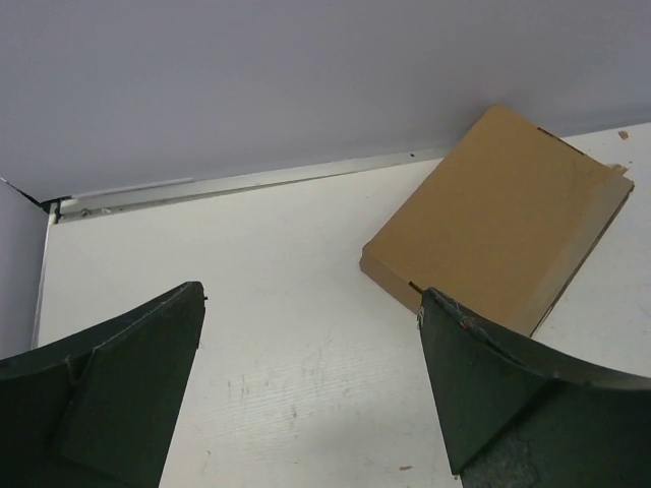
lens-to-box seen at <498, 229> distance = 42.0 cm
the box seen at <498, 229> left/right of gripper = Right
